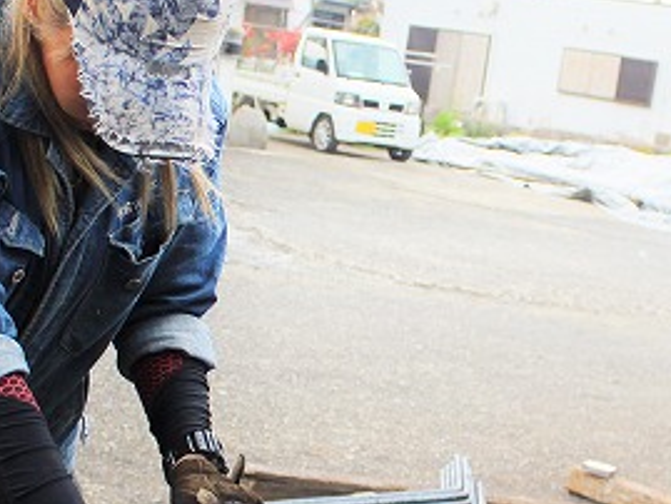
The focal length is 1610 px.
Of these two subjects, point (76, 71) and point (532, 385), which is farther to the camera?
point (532, 385)

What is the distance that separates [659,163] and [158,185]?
22219 millimetres

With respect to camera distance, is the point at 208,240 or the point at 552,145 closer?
the point at 208,240

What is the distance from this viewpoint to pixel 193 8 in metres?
2.00

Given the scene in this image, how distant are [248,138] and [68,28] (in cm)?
1937

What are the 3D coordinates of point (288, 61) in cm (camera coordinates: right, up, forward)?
(-74, 293, 2515)

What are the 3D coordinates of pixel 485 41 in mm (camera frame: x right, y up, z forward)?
(3736, 5261, 41087)

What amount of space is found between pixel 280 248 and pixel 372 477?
5999 mm

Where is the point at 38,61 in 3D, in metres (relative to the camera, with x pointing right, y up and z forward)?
(-0.39, 0.25, 2.12)

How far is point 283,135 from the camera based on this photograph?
2568 centimetres

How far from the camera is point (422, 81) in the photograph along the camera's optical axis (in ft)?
137

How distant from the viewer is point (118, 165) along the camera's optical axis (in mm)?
2221

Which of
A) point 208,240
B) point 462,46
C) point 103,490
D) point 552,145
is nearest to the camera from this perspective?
point 208,240

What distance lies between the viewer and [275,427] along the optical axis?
675 centimetres

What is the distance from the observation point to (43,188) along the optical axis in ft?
7.06

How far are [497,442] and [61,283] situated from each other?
5208 mm

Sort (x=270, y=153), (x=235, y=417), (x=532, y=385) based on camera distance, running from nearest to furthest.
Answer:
1. (x=235, y=417)
2. (x=532, y=385)
3. (x=270, y=153)

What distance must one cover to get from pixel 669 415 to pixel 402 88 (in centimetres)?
1574

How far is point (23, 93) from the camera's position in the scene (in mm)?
2113

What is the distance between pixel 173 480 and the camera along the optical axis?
7.48 feet

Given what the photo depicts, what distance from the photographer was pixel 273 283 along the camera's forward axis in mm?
10439

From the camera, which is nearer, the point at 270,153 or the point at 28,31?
the point at 28,31

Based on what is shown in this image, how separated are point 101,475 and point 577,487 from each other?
206 cm
